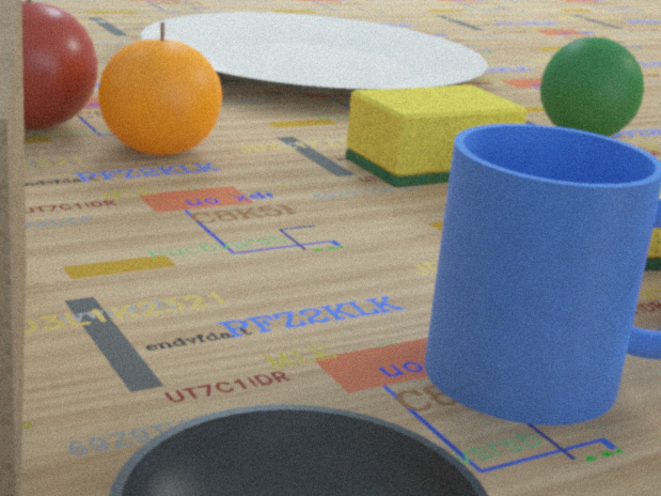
distance from camera to the sponge located at x=419, y=129? Measure in mm. Number only. 581
Estimate the true distance between the plate located at x=320, y=52 and the mug located at x=560, y=272. Measure in mm. Number only. 568
What's the z-distance of the ball located at x=592, y=87 from the camera? Measure in mm. Number only. 678
Quick one: depth of pixel x=617, y=442? Measure in mm. Number only. 361
Not the pixel distance, the real one: how far is pixel x=326, y=357 from pixel x=617, y=442? Measure in mm. Number only. 107
